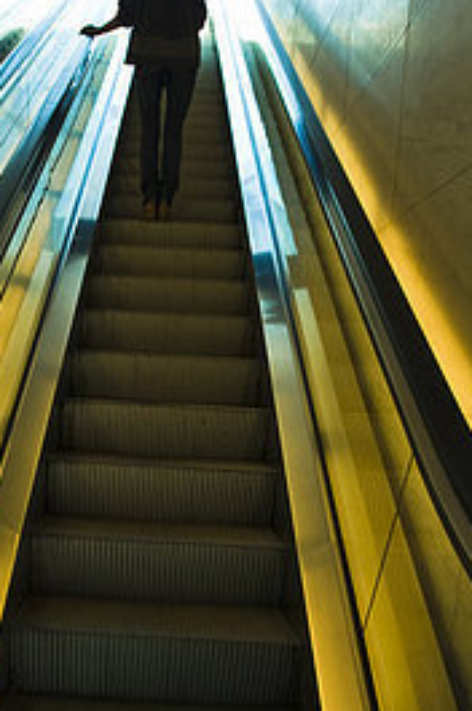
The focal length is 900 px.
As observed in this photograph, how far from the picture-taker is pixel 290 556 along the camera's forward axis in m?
2.65

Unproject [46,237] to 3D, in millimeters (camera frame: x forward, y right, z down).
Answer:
(4272, -884, -535)

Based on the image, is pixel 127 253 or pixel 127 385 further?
pixel 127 253

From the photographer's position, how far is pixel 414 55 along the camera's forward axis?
3817 millimetres

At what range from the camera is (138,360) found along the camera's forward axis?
3.67 metres

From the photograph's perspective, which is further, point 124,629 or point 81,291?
point 81,291

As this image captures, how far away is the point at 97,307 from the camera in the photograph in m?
4.29

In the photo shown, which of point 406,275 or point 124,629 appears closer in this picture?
point 124,629

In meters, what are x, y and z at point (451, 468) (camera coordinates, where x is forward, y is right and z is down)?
(1.73, 0.40, 0.22)

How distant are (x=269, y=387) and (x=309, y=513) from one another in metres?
0.88

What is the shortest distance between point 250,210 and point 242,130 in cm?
131

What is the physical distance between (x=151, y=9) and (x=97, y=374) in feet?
8.14

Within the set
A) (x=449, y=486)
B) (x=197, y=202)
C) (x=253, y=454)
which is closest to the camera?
(x=449, y=486)

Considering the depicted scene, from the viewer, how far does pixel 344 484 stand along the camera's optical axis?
272 centimetres

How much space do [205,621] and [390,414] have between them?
76 centimetres

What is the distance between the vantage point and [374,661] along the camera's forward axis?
7.05 feet

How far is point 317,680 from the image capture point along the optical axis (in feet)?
6.96

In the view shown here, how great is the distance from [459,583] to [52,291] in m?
2.62

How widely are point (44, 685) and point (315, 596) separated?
769mm

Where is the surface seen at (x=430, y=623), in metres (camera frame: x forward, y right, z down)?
(1.94, 0.42, 0.58)

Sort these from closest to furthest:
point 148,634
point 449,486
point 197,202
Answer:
point 449,486 < point 148,634 < point 197,202

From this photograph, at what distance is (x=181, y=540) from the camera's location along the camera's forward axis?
2648mm

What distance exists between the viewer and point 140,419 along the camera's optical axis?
3.34 metres
